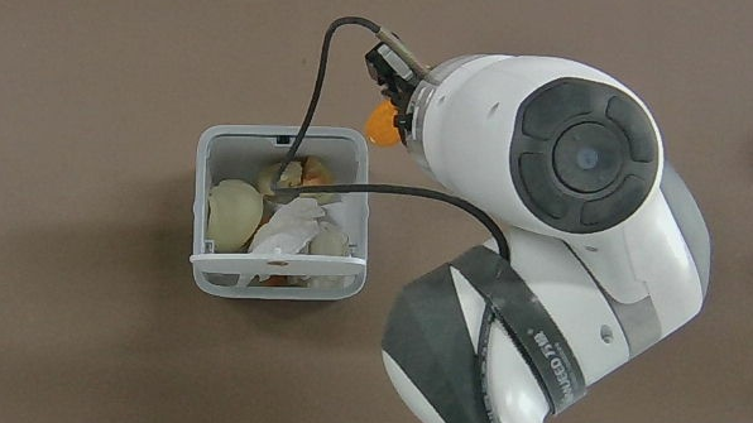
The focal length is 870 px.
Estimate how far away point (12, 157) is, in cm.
88.7
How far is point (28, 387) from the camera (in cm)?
85.4
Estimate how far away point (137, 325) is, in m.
0.860
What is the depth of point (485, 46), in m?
0.906
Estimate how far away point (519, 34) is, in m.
0.912
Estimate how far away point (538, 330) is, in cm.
44.4
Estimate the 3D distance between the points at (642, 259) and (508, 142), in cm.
9.5
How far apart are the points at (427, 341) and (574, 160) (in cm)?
12.1
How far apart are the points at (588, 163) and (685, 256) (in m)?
0.095
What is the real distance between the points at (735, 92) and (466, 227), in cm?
31.5
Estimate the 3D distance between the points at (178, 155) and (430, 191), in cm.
43.2
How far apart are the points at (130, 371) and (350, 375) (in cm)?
21.8
